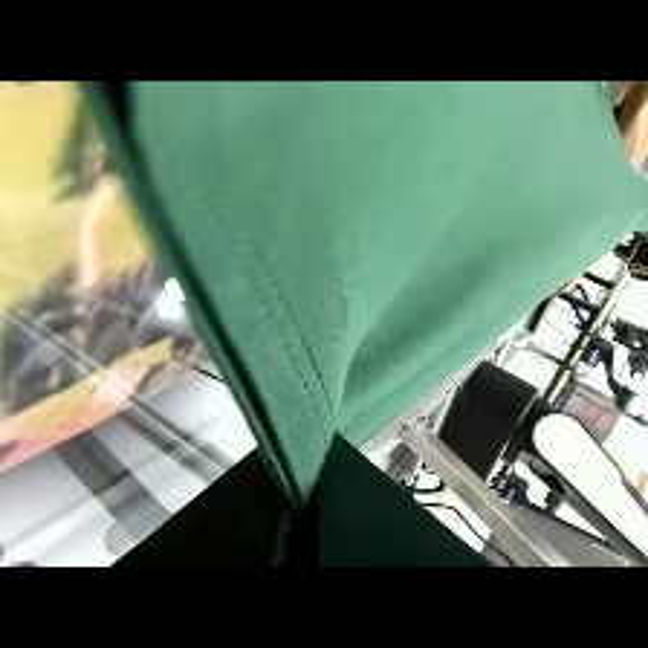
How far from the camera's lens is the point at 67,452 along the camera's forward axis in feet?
0.816

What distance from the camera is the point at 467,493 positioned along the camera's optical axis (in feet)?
1.930

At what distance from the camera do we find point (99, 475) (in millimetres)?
273

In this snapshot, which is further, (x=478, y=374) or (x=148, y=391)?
(x=478, y=374)

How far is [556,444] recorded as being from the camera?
2.370 feet

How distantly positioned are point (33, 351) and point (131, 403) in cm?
6.3

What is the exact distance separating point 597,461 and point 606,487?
27 millimetres

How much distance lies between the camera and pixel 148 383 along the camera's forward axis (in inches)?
10.59

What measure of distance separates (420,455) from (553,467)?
0.193 meters

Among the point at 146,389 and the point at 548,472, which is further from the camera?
the point at 548,472

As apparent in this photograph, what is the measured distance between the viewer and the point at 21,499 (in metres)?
0.241

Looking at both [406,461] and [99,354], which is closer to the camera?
[99,354]

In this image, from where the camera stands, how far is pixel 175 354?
0.274 meters

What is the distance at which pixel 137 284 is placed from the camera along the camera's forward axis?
0.764ft

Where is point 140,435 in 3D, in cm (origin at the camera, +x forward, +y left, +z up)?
(28.3, 6.6, -4.1)

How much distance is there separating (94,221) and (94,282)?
2.2 centimetres

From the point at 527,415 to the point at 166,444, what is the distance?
1.729ft

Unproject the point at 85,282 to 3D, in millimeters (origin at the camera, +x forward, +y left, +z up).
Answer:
(212, 66, 16)

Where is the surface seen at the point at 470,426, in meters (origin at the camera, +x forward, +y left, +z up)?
(0.754, -0.182, -0.099)

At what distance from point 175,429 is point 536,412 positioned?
0.529 metres

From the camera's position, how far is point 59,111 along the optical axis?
0.561 ft
